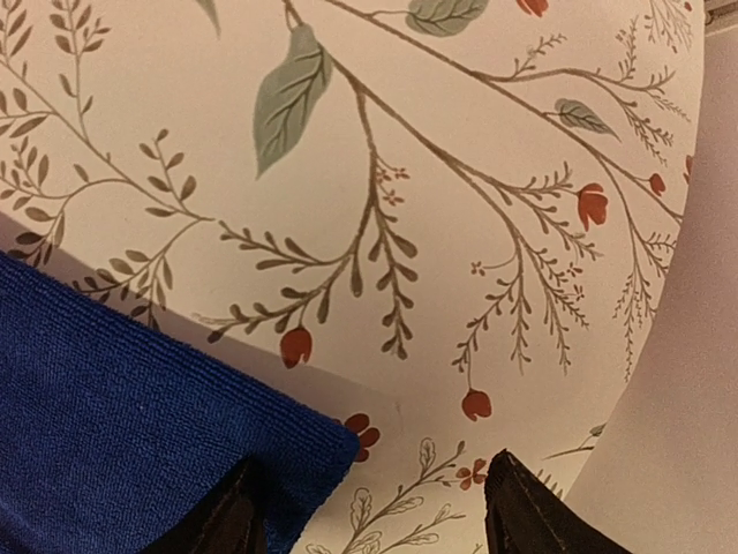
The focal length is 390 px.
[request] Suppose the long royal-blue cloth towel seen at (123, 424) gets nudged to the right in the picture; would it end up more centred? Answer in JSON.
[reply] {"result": "yes"}
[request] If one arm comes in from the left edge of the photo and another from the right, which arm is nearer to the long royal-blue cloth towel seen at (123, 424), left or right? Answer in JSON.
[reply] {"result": "left"}
